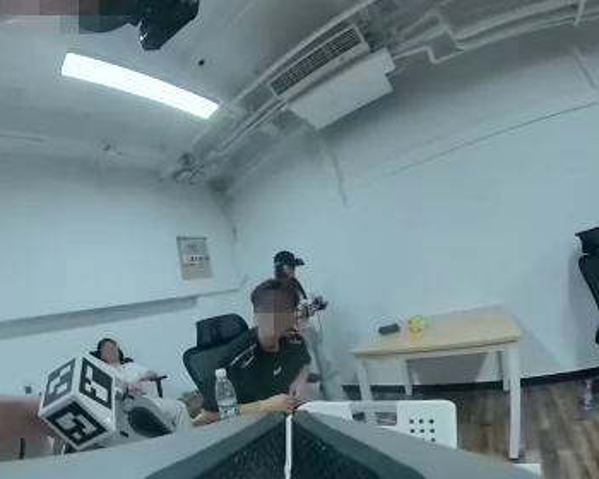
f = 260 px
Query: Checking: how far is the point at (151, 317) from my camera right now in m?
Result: approximately 2.52 meters
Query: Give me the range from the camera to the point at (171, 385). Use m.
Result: approximately 2.39 meters
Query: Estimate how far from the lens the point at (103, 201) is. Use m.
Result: approximately 2.46 meters
